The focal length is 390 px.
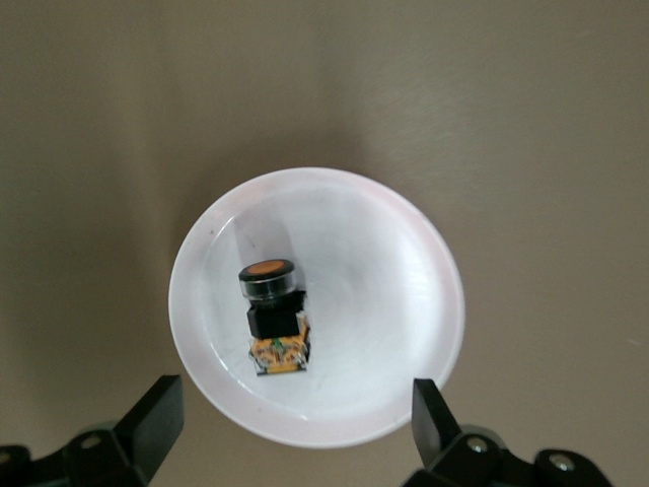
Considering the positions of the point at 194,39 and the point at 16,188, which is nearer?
the point at 194,39

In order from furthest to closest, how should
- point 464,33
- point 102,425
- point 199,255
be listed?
point 102,425 > point 199,255 > point 464,33

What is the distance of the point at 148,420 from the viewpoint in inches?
4.77

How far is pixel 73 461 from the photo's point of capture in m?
0.10

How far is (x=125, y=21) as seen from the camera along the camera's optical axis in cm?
23.5

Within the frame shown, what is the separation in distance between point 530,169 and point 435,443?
18.2cm

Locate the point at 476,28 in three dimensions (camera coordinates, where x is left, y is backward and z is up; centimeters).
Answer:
(-8.5, -22.2, 12.3)

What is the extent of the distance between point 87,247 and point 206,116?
0.403ft

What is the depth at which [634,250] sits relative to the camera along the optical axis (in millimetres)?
240

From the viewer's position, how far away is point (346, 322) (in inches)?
10.17

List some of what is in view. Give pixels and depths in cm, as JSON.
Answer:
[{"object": "orange switch", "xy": [271, 320], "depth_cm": 23.3}, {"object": "pink dish", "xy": [405, 304], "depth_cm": 25.0}]

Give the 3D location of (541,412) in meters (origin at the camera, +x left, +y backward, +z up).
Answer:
(-0.146, -0.266, -0.115)

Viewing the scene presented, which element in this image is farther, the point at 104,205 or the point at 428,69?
the point at 104,205

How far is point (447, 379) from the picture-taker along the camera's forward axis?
0.27 meters

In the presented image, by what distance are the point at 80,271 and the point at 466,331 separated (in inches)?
10.51

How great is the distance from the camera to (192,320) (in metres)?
0.26

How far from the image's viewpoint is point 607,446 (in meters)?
0.27

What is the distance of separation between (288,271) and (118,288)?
0.424 feet
